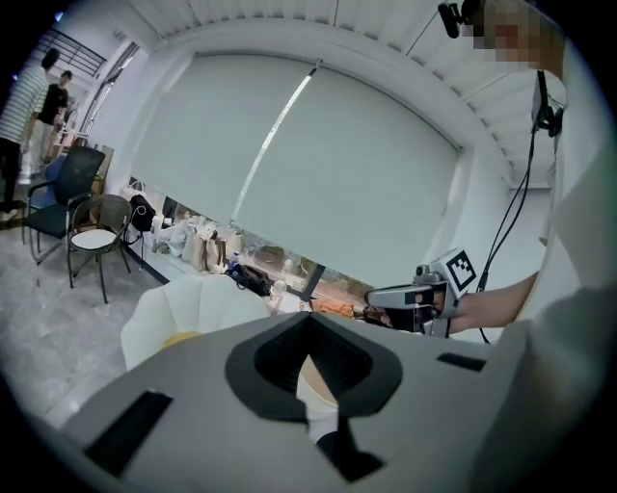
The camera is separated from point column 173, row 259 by 93.3 cm.
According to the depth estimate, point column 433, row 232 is 117.3 cm from the camera.
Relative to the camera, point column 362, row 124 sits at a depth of 101.0 cm.
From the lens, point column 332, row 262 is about 118.1 cm away.
